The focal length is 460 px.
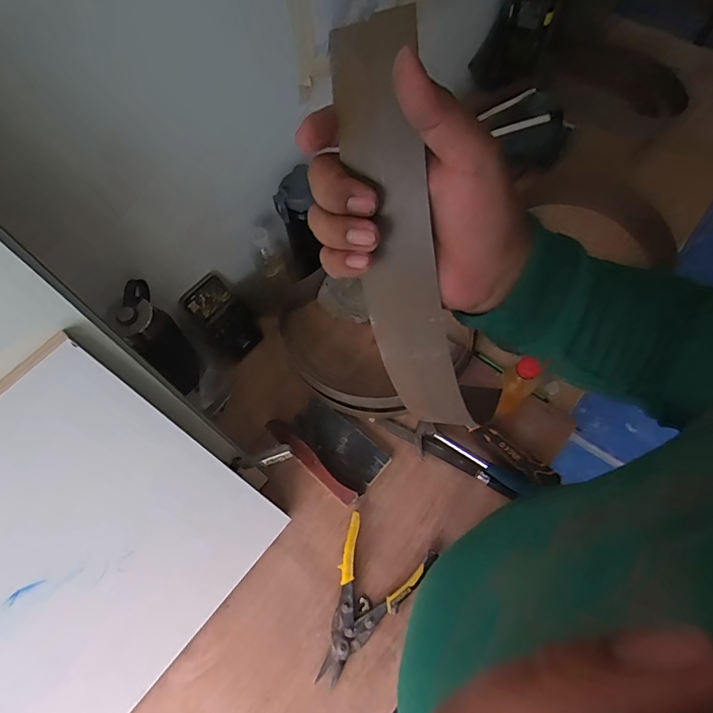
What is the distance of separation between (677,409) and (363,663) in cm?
57.2

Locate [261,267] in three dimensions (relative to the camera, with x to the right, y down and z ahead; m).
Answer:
(-0.169, -0.159, 0.825)

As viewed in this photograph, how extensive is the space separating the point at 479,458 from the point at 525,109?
30.30 inches

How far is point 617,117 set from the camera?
0.935 meters

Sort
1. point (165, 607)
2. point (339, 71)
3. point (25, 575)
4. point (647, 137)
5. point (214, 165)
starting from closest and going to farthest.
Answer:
point (339, 71), point (25, 575), point (165, 607), point (214, 165), point (647, 137)

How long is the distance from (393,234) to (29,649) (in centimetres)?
66.7

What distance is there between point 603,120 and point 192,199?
82.0 cm

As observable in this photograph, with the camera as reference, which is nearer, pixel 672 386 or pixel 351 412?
pixel 672 386

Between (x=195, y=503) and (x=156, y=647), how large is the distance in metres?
0.204

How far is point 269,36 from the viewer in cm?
62.0

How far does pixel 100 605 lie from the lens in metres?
0.628

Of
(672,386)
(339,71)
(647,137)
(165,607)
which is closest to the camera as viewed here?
(339,71)

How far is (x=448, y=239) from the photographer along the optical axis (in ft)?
0.833

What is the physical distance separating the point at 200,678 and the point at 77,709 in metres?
0.154

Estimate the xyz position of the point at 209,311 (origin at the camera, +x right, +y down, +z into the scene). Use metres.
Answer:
(-0.258, -0.078, 0.817)

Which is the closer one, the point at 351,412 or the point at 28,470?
the point at 28,470

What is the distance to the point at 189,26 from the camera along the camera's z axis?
645 mm

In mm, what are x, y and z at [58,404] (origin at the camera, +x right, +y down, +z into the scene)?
(-393, 63, 612)

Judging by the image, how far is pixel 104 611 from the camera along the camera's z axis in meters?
0.630

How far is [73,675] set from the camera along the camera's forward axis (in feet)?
1.963

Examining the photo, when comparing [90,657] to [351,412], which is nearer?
[90,657]

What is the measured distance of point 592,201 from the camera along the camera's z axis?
1.004m

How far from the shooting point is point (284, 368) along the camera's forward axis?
867 millimetres
